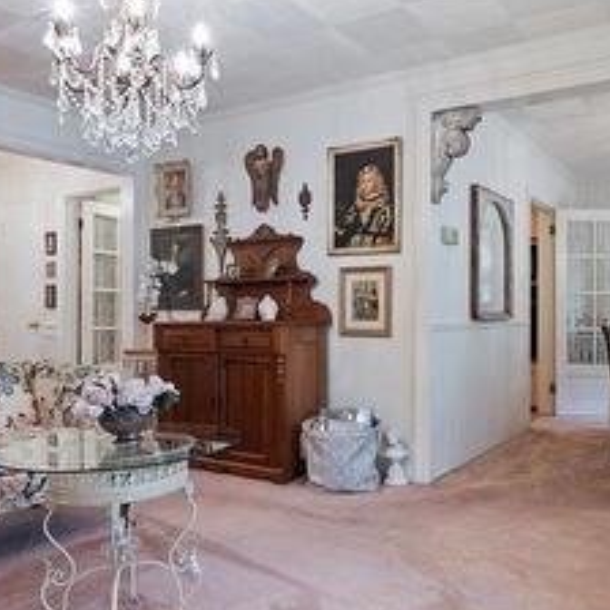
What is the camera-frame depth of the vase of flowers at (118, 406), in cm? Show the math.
Edge pixels: (72, 400), (178, 400)
Actual size across the view ≈ 37.8 cm
Size in the image = 178 - 72 = 106 px
Focal length ≈ 680 px
Depth = focal length * actual size / size in the image = 680 * 37.8 / 106 = 242.5 cm
